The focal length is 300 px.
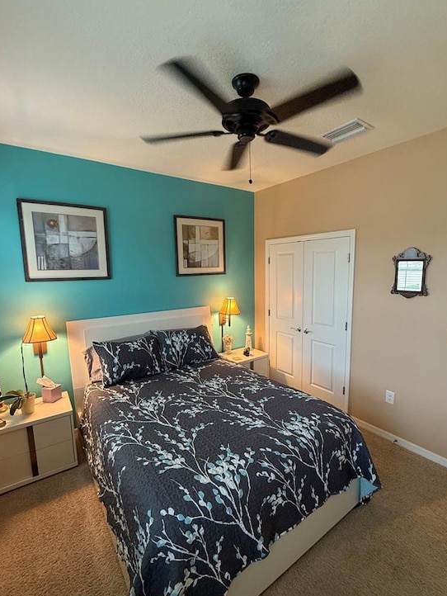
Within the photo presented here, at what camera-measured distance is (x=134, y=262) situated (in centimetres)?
324

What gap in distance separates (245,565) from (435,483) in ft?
5.80

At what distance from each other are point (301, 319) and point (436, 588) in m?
2.46

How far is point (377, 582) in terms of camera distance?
151cm

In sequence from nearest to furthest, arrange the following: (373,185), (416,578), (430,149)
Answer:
(416,578)
(430,149)
(373,185)

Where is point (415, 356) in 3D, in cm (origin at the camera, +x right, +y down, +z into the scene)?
(170, 52, 253)

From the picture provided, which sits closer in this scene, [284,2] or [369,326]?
[284,2]

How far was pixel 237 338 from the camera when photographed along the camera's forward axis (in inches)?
162

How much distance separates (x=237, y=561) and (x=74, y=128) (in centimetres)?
293

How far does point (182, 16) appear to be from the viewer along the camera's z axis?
4.38 feet

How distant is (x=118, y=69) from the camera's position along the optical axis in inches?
65.5

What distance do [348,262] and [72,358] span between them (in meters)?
2.88

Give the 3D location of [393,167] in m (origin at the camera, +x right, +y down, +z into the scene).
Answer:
(1.52, -1.15, 2.59)

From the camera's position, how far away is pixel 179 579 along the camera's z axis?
3.72 ft

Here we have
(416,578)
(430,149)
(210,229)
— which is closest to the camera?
(416,578)

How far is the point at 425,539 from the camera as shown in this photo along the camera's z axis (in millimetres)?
1728

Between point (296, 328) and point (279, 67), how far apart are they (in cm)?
266

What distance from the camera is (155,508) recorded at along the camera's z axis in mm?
1291

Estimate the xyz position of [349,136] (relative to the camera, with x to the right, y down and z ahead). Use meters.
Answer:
(1.03, -1.31, 2.40)

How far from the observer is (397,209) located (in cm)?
258

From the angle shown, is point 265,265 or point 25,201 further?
point 265,265

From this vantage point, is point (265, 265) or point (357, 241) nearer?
point (357, 241)

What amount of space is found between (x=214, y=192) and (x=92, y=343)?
7.43 feet
